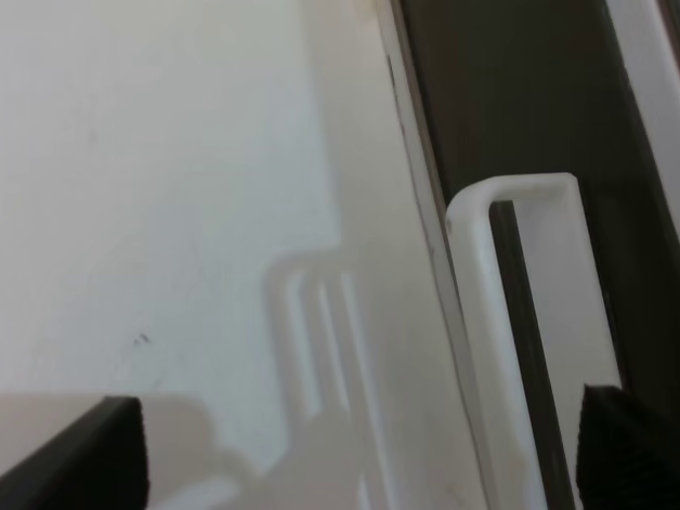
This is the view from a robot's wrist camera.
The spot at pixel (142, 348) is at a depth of 16.5 cm.
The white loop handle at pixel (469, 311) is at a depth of 13.8 cm.
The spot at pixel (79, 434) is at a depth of 10.0 cm.
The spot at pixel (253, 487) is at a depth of 16.8 cm.
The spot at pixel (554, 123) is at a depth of 15.8 cm.
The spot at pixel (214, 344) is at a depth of 17.3 cm.
